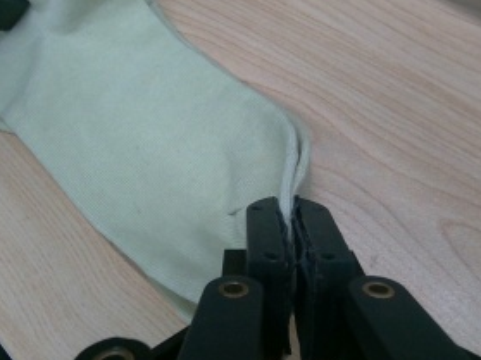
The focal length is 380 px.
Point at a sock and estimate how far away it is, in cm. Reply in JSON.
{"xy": [166, 147], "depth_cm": 13.9}
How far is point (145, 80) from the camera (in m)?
0.155
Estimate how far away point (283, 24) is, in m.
0.160
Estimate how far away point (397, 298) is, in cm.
6.5
